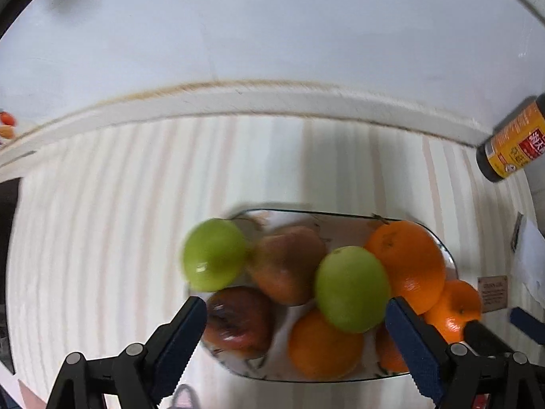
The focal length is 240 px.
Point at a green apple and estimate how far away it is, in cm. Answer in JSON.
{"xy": [351, 289], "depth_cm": 14.6}
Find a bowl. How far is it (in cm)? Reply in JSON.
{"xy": [333, 378], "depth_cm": 17.9}
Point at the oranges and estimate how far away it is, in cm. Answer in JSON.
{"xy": [407, 264], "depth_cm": 17.1}
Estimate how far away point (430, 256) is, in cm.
17.1
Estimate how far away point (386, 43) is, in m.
0.18
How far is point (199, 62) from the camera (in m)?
0.21
